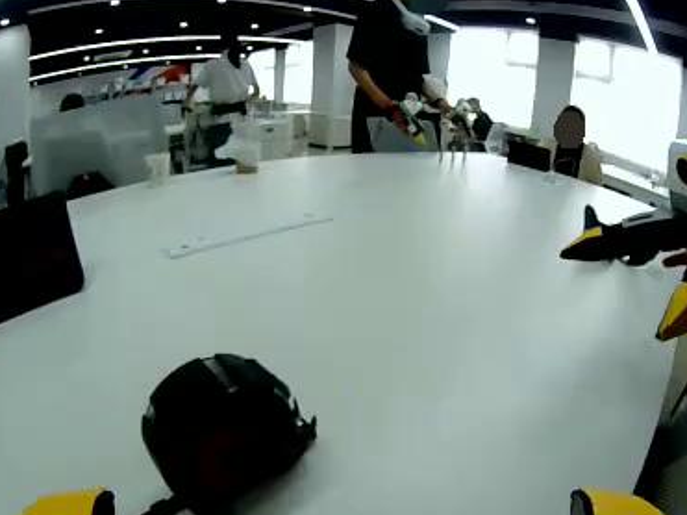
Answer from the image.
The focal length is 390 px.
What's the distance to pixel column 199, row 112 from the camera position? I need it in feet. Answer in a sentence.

It's roughly 9.5 feet from the lens.

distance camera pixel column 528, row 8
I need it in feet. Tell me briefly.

Close to 13.3 feet.

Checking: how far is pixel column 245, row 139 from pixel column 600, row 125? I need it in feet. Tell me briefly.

roughly 16.2 feet

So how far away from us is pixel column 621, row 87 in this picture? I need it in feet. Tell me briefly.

12.3 feet, roughly.

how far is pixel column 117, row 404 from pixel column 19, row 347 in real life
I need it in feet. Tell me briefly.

approx 0.6 feet

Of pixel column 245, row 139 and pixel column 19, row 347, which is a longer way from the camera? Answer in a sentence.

The more distant is pixel column 245, row 139.

